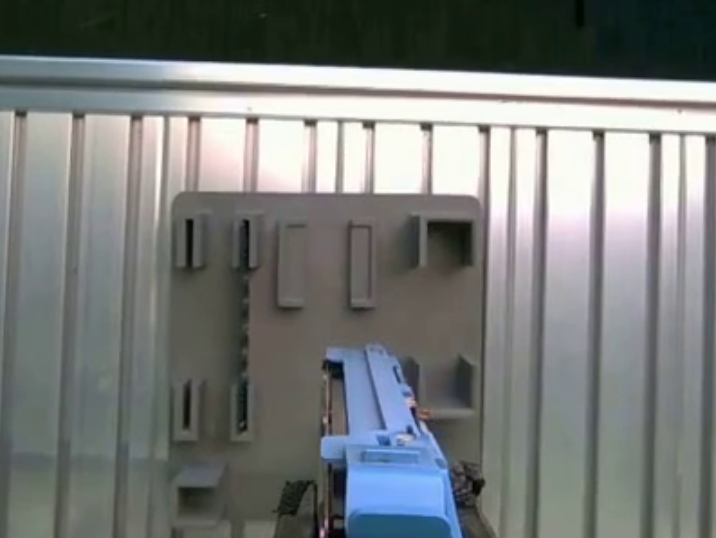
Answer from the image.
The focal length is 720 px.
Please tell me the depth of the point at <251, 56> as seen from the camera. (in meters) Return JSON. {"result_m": 1.272}
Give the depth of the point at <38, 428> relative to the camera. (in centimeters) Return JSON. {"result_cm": 47.8}
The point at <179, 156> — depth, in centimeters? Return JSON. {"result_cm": 47.6}
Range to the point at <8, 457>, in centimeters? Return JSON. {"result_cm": 47.8}
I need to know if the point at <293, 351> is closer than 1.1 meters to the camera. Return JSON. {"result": true}
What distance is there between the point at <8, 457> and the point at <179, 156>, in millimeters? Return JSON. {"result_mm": 232}
